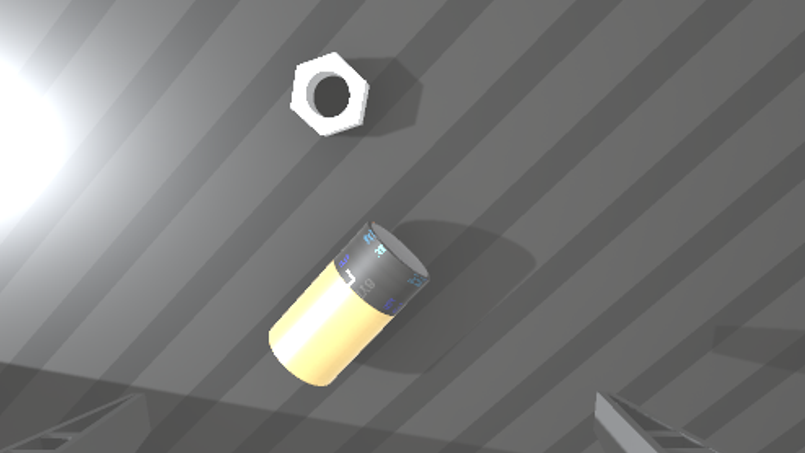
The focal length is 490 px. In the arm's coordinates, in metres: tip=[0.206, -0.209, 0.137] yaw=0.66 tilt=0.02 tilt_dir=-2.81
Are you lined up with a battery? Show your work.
Battery: at (347, 305)
Spot straight below the gripper: (390, 306)
Error right in the picture ≈ -0.016 m
Error up in the picture ≈ 0.002 m
Picture right, in the arm's axes = (cos(yaw), sin(yaw)) = (cos(0.66), sin(0.66)) = (0.790, 0.613)
Picture up, in the arm's axes = (-sin(yaw), cos(yaw)) = (-0.613, 0.790)
Move = error right × picture right + error up × picture up = -0.016 × (0.790, 0.613) + 0.002 × (-0.613, 0.790) = (-0.014, -0.008) m
New position = tip + move = (0.206, -0.209) + (-0.014, -0.008) = (0.192, -0.217) m
Length of the move = √((-0.014)² + (-0.008)²) = 0.016 m
Lined up (within 0.02 m)? 0.016 < 0.02, so yes
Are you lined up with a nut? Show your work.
Nut: at (308, 85)
Spot straight below the gripper: (390, 306)
Error right in the picture ≈ -0.031 m
Error up in the picture ≈ 0.081 m
Picture right, in the arm's axes = (cos(yaw), sin(yaw)) = (cos(0.66), sin(0.66)) = (0.790, 0.613)
Picture up, in the arm's axes = (-sin(yaw), cos(yaw)) = (-0.613, 0.790)
Move = error right × picture right + error up × picture up = -0.031 × (0.790, 0.613) + 0.081 × (-0.613, 0.790) = (-0.074, 0.045) m
New position = tip + move = (0.206, -0.209) + (-0.074, 0.045) = (0.132, -0.164) m
Length of the move = √((-0.074)² + 0.045²) = 0.087 m
Lined up (within 0.02 m)? 0.087 ≥ 0.02, so no
